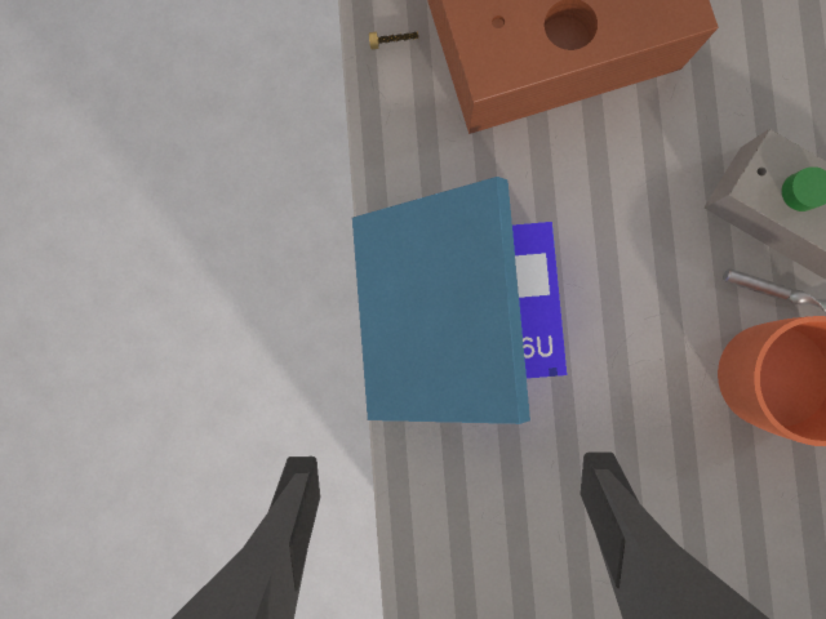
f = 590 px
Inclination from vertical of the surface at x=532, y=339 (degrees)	90°
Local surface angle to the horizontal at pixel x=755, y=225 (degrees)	90°
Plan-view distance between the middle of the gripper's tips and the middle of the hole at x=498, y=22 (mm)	239 mm
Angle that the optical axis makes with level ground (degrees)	86°
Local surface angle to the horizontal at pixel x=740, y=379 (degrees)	88°
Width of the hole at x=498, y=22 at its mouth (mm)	8 mm
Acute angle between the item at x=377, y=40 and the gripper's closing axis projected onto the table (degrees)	5°
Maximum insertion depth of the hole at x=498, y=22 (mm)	4 mm
